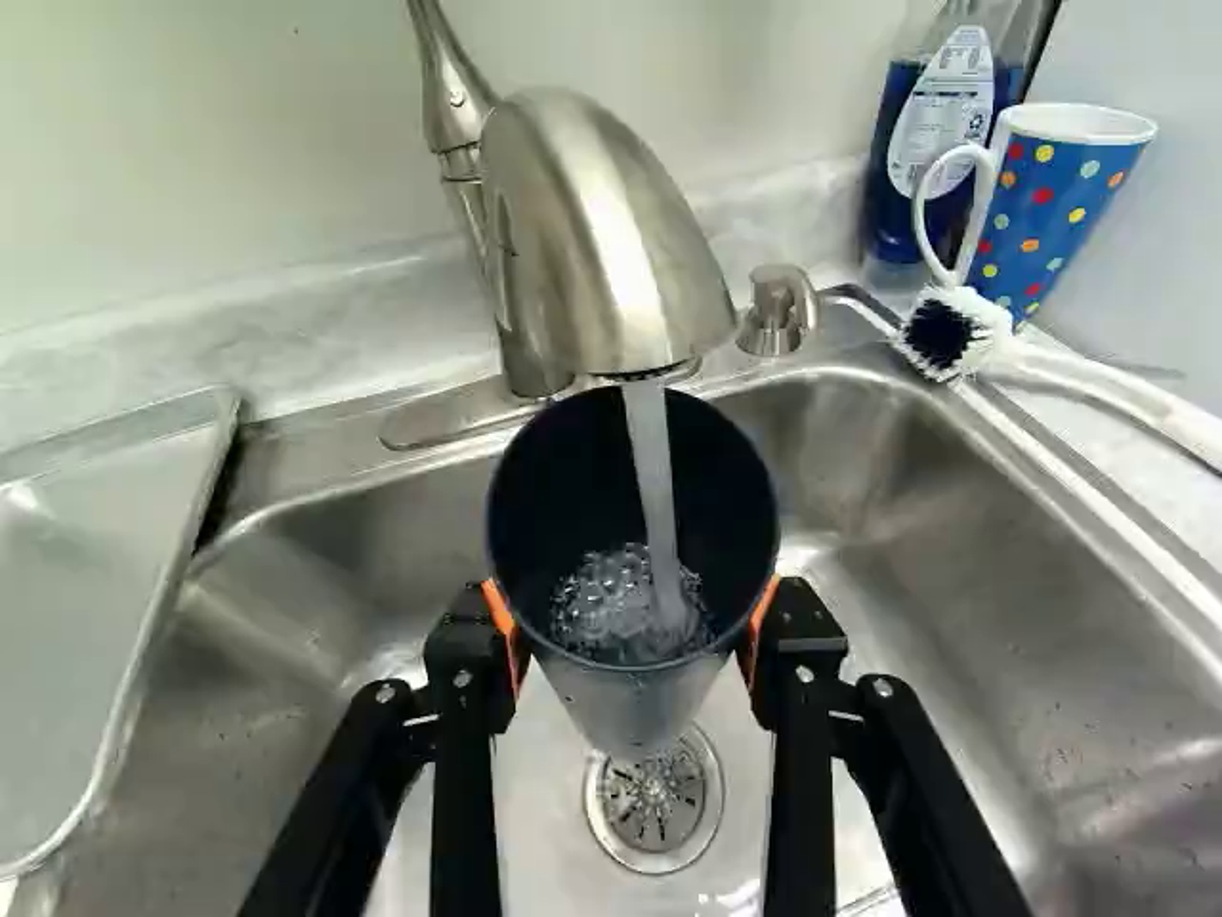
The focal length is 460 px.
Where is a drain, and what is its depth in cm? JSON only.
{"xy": [655, 807], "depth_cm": 36.5}
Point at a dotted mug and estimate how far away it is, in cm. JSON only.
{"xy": [1058, 161], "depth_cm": 26.9}
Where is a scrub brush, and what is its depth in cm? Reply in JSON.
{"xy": [957, 333], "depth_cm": 31.2}
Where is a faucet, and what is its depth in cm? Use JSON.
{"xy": [604, 285], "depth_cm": 10.6}
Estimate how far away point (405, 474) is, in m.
0.334
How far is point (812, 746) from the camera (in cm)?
10.5
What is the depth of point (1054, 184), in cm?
27.8
